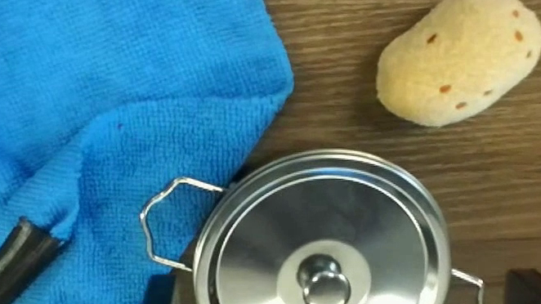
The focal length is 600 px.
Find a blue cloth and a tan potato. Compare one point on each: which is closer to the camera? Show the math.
Blue cloth: at (30, 114), depth: about 23.3 cm
Tan potato: at (459, 57), depth: about 20.2 cm
Comparison: 20.2 < 23.3
Closer to the camera: tan potato
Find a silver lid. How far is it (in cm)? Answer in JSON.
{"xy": [324, 204], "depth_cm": 22.6}
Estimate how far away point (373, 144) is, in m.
0.247
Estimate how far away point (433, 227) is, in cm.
22.7
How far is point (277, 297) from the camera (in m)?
0.241
